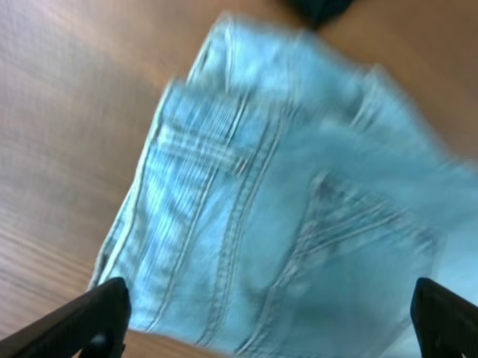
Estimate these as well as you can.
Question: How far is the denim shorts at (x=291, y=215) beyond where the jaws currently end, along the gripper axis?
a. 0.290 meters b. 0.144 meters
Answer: b

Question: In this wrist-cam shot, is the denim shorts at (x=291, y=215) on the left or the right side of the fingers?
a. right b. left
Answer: a

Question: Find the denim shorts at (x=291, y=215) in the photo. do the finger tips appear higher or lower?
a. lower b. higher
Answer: a

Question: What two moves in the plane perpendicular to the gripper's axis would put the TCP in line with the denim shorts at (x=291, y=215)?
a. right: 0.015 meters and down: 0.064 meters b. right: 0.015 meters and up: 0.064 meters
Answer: a

